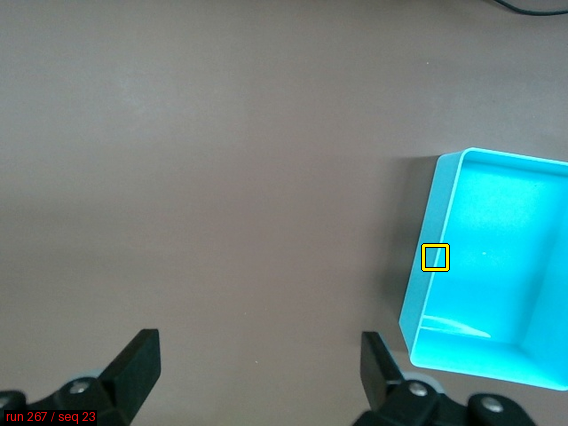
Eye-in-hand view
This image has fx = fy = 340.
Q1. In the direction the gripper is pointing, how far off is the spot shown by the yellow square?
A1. About 30.3 cm, forward only.

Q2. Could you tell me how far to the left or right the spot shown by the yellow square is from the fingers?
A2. 21.9 cm right, approximately.

